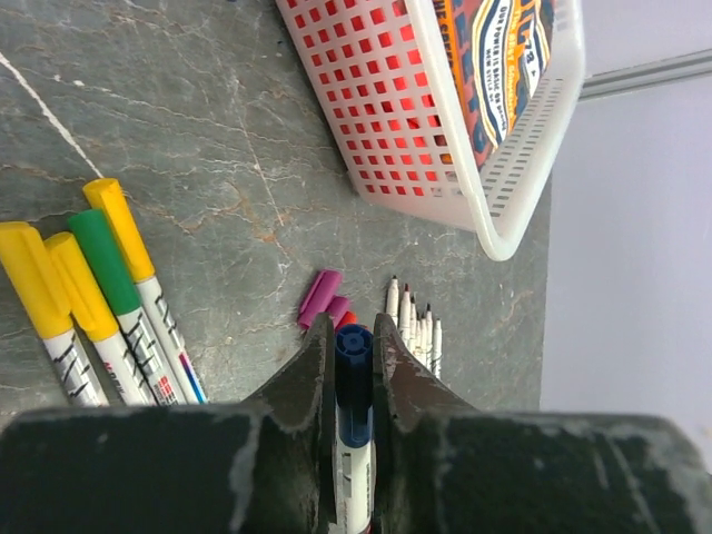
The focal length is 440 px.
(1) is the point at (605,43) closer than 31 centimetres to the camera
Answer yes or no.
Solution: no
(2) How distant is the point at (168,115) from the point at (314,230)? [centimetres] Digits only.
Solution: 10.7
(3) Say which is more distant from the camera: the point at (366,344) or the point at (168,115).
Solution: point at (168,115)
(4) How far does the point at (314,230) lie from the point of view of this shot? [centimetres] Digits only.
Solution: 27.3
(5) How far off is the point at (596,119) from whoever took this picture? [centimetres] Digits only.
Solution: 77.2
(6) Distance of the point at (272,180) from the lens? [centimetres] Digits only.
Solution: 24.5
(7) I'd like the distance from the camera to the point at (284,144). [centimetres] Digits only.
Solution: 25.2
